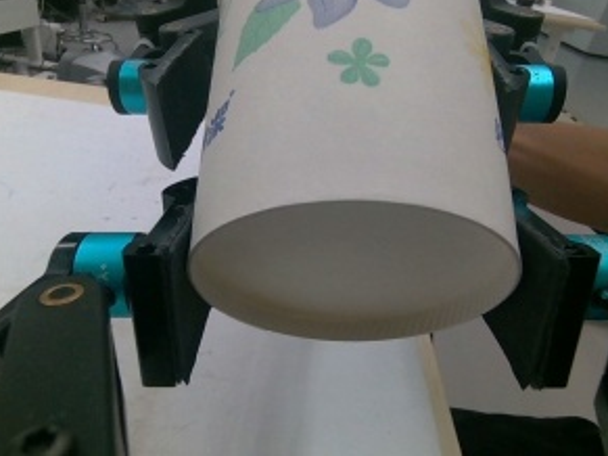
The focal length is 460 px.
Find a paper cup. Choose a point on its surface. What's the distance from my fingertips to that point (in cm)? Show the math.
Where the fingertips would meet: pixel (337, 234), depth ≈ 11.4 cm
Paper cup: pixel (356, 241), depth ≈ 7.2 cm
Ahead = object depth - fingertip depth = 7.2 - 11.4 = -4.2 cm
Right of the fingertips ≈ -0.1 cm
Down from the fingertips ≈ -0.2 cm
Total distance = √(ahead² + right² + down²) = √((-4.2)² + (-0.1)² + (-0.2)²) = 4.2 cm
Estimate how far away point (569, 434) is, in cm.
36.5
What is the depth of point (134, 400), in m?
0.218
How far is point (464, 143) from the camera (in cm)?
7.2
